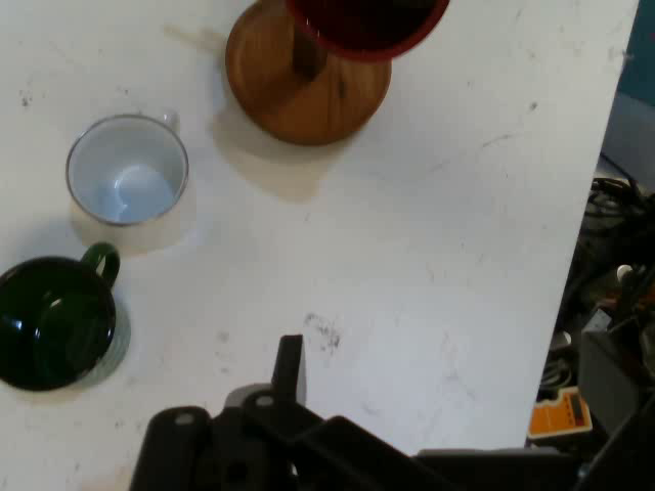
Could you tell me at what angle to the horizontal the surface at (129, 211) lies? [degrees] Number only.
4
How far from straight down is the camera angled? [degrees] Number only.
16
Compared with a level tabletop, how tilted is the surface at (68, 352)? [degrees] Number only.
1
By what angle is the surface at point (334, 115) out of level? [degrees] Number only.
5
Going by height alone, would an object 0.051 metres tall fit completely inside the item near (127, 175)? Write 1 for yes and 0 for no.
1
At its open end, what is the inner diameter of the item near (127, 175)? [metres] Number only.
0.082
